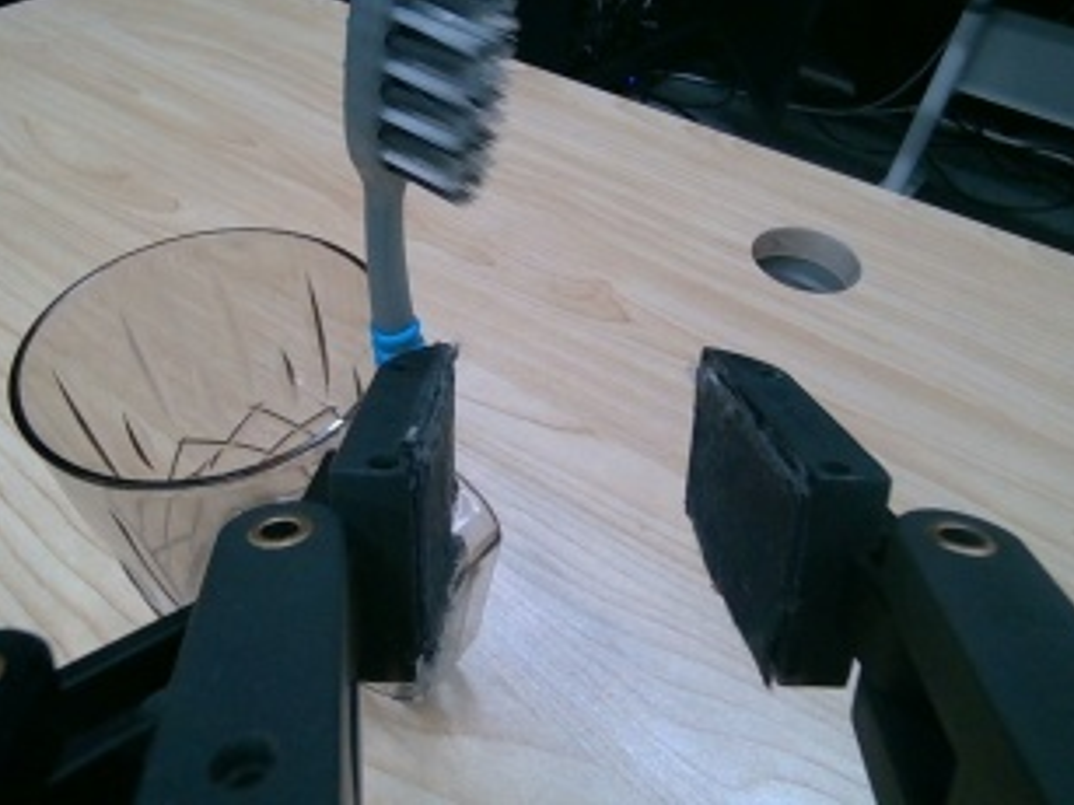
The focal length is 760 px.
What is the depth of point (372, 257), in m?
0.109
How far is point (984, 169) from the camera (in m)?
1.754
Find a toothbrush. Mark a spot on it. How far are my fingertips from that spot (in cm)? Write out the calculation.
Where the fingertips would meet: pixel (573, 429), depth ≈ 11.2 cm
Toothbrush: pixel (428, 8), depth ≈ 8.7 cm
Forward = object depth − fingertip depth = 8.7 − 11.2 = -2.5 cm
Right of the fingertips ≈ -1.9 cm
Down from the fingertips ≈ -5.0 cm
Total distance = √(forward² + right² + down²) = √((-2.5)² + (-1.9)² + (-5.0)²) = 5.9 cm
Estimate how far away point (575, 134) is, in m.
0.426
